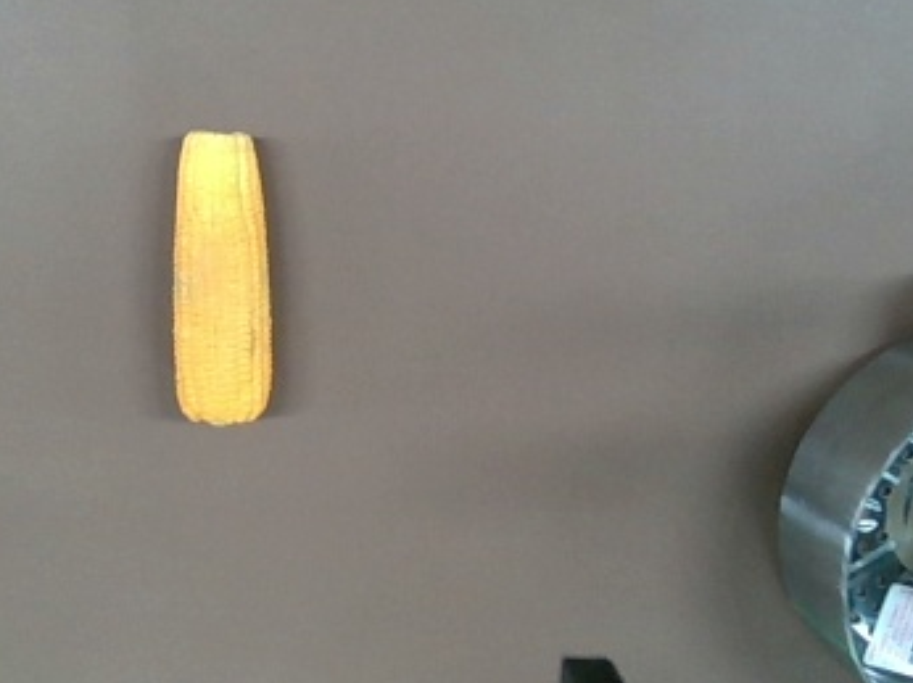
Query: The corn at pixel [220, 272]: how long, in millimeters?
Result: Approx. 149 mm.
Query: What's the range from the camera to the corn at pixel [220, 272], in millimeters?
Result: Approx. 519 mm.
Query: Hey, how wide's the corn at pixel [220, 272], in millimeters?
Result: Approx. 47 mm.
